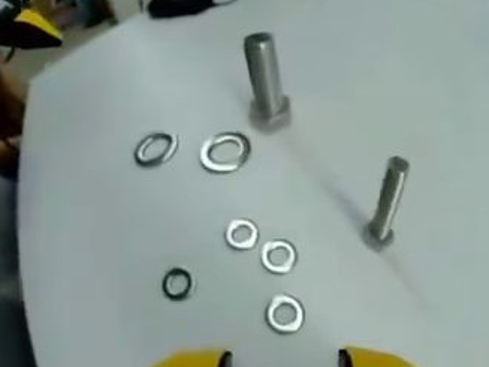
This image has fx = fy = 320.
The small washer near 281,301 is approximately 0.7 inches in width.
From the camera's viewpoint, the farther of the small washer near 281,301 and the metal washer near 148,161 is the metal washer.
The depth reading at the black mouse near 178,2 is 14.5 inches.
